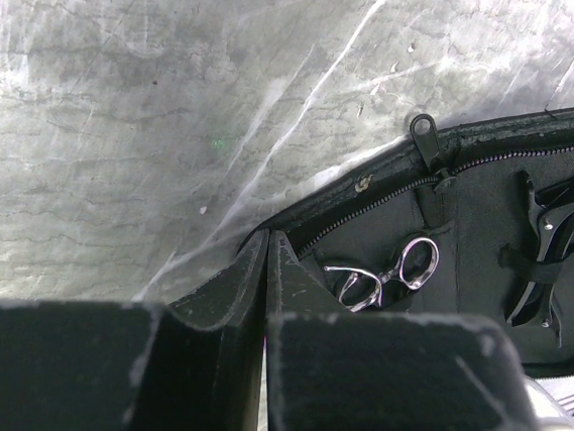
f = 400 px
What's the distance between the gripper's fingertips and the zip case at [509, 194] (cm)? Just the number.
12.3
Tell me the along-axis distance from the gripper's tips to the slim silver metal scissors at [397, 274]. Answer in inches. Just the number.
0.4
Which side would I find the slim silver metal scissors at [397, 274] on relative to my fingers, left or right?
right
